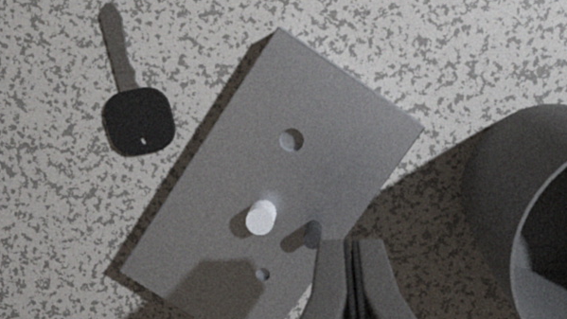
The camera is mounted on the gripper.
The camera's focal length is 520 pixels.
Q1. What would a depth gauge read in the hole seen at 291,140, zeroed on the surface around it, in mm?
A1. 5

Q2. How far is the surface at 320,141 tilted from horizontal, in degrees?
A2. 0

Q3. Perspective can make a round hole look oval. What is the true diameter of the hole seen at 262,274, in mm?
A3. 5

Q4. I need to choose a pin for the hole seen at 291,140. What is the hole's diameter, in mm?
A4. 9

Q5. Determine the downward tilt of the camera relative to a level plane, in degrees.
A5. 75

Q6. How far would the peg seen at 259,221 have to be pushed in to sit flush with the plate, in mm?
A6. 9

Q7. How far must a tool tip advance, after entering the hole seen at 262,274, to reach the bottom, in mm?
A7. 3

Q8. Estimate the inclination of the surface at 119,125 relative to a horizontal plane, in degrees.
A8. 0

